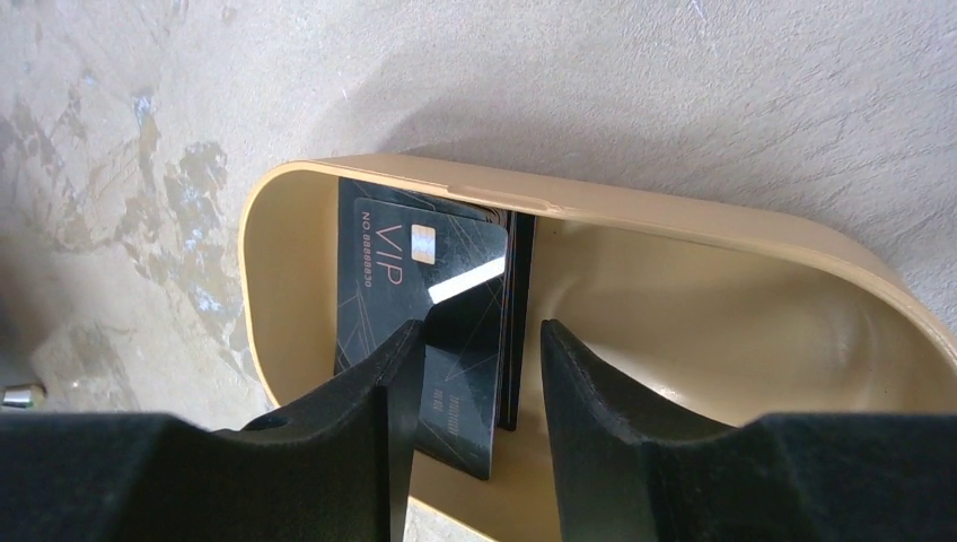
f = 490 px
is the card holder located at 746,311 farther than 30 millimeters from the gripper fingertips, measured straight-line? Reply YES or NO.
Answer:
YES
Which way — right or left — should the gripper move to line up with the thin credit card located at 430,254?
Answer:
left
